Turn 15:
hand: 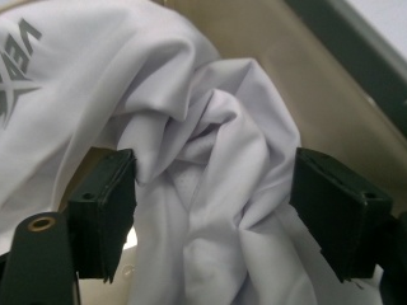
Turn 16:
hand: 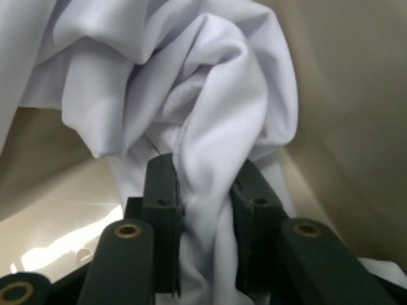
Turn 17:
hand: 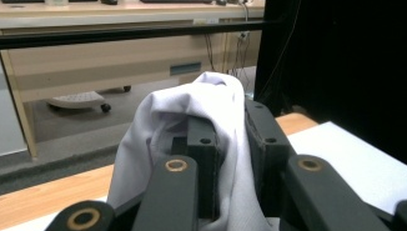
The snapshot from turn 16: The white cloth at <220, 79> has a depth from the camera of 3.2 in.
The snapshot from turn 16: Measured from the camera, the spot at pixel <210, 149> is 3.4 in away.
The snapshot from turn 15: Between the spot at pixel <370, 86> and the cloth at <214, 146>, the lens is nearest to the spot at pixel <370, 86>.
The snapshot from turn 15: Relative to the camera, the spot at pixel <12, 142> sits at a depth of 3.8 in.
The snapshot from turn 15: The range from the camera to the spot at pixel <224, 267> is 3.8 in.
